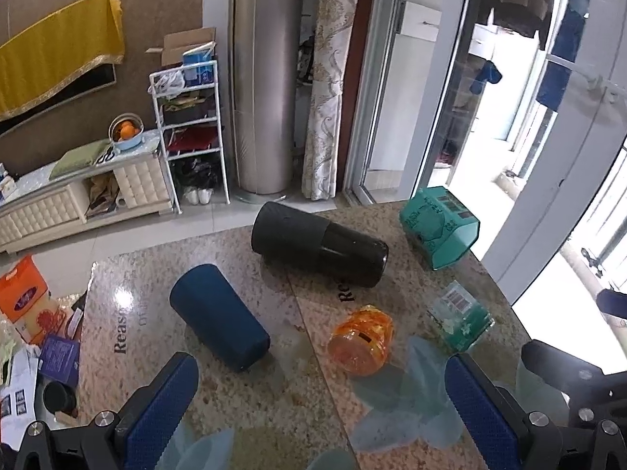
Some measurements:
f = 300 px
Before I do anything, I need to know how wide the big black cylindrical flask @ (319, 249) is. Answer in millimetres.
Approximately 71 millimetres
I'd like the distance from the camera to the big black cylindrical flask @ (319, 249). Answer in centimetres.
Approximately 36.6 centimetres
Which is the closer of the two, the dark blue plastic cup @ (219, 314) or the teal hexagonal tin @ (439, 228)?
The dark blue plastic cup
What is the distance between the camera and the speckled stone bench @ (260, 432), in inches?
Approximately 10.8 inches
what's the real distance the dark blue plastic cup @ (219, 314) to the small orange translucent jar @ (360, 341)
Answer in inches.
Approximately 5.8 inches
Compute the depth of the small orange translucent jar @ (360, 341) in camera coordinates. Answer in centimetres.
Approximately 28.6 centimetres
